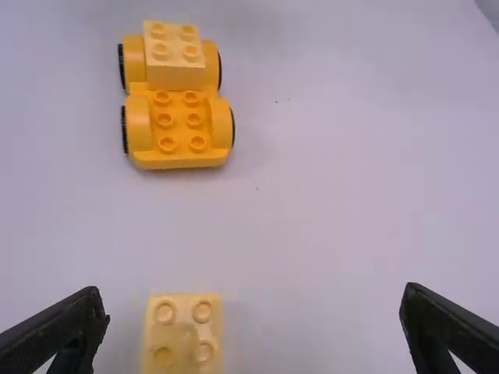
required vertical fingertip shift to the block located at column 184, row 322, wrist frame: 0.03 m down
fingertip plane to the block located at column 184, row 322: 0.02 m
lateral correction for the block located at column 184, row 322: left
